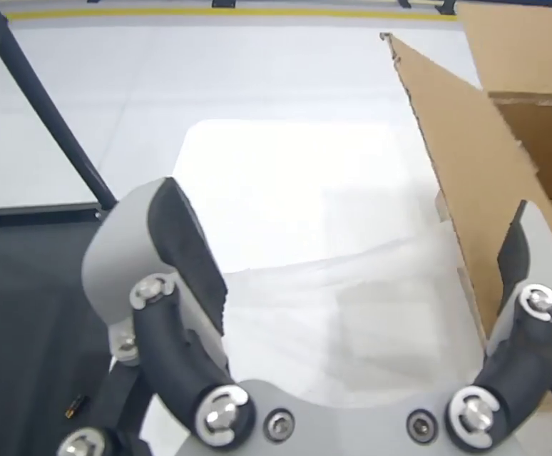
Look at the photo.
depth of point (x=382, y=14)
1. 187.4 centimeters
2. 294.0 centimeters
1

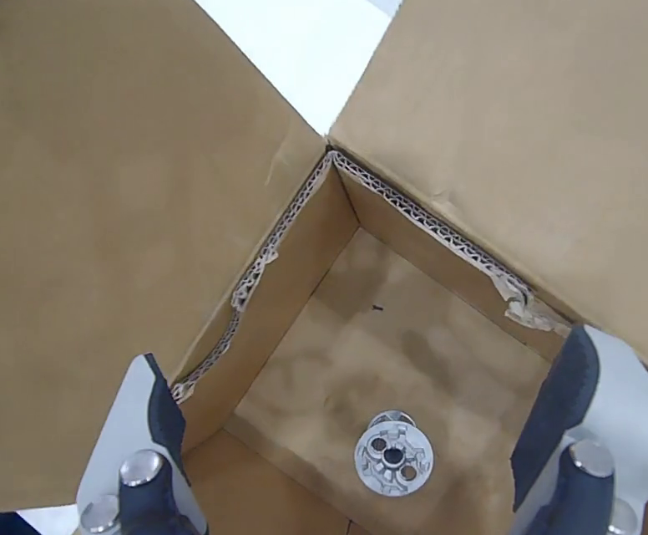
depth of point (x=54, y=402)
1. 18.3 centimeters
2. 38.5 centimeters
1

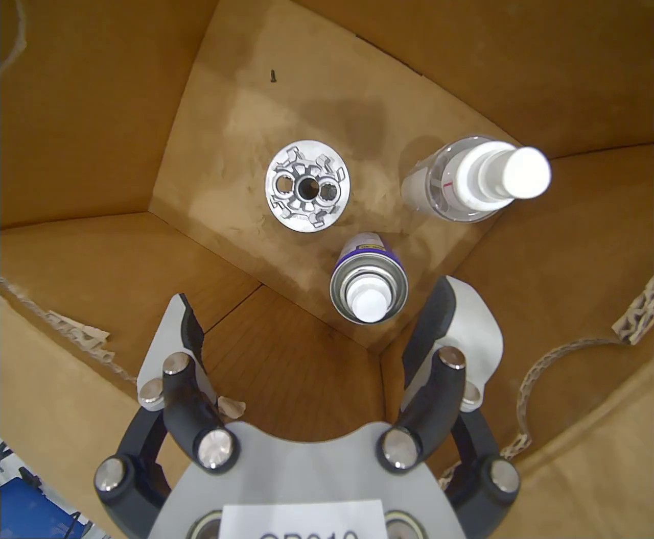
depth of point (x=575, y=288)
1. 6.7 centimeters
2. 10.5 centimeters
2

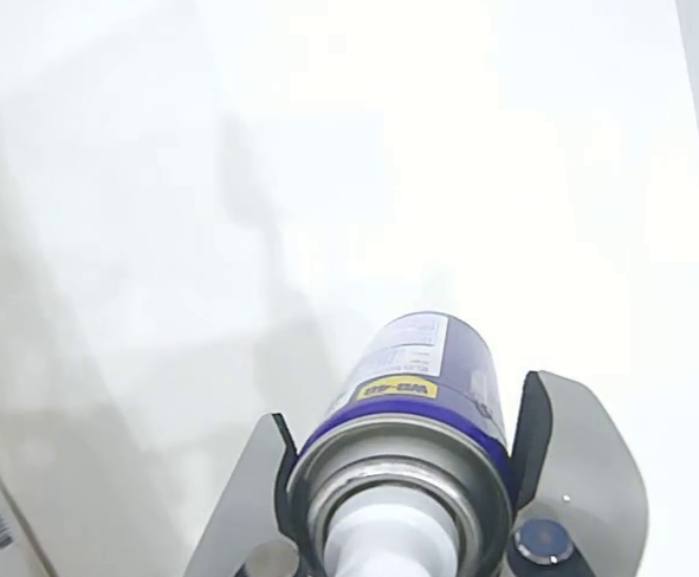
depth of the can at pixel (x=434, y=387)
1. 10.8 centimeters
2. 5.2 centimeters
1

